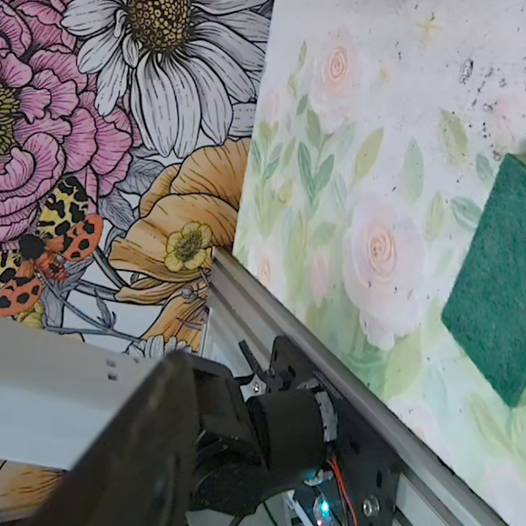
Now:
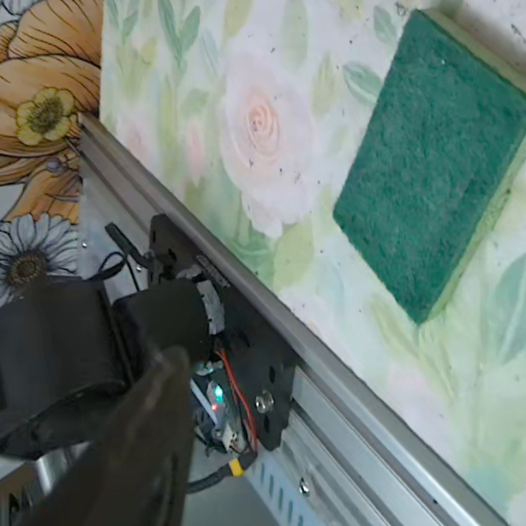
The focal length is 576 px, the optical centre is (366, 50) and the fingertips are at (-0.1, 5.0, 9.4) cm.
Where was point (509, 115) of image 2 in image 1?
out of view
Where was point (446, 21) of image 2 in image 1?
out of view
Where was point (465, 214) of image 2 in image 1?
out of view
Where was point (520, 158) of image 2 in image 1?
out of view
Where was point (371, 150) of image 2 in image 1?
[473, 261]
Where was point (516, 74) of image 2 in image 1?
out of view
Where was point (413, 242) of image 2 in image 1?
[506, 335]
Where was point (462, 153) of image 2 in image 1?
out of view
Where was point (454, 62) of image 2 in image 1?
out of view
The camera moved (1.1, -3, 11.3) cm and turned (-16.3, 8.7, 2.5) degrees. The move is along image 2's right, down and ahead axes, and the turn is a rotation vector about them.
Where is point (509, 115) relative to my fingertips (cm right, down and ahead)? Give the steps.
Same point in image 1: out of view, so can't triangulate
Depth ≈ 22.0 cm
Right of the camera ≈ 5.5 cm
Down from the camera ≈ 2.3 cm
Offset = (right, down, depth) − fingertips = (5.5, 2.3, 22.0) − (-0.1, 5.0, 9.4) = (5.6, -2.7, 12.6) cm
Would closing now pinch that exact spot? no
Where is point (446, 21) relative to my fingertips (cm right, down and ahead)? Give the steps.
Same point in image 1: out of view, so can't triangulate
Depth ≈ 25.1 cm
Right of the camera = (x − centre x) × depth ÷ focal length = (446 − 366) × 25.1 ÷ 576 = 3.5 cm
Down from the camera = (y − centre y) × depth ÷ focal length = (21 − 50) × 25.1 ÷ 576 = -1.3 cm
Offset = (right, down, depth) − fingertips = (3.5, -1.3, 25.1) − (-0.1, 5.0, 9.4) = (3.6, -6.3, 15.7) cm
Would closing now pinch that exact spot? no
